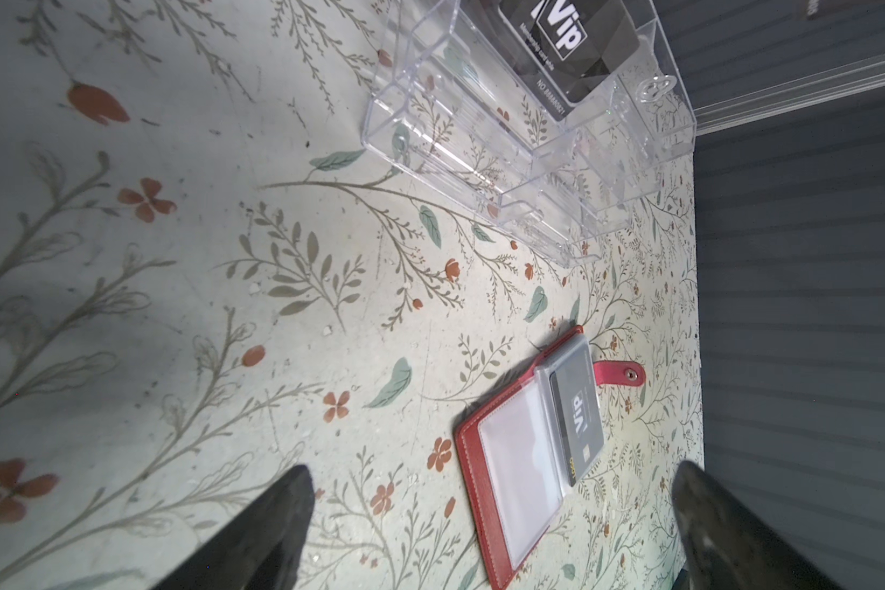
* **the red card holder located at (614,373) sideways distance from gripper:** 11.0 cm to the right
* **distance from camera to the red card holder:** 32.0 cm
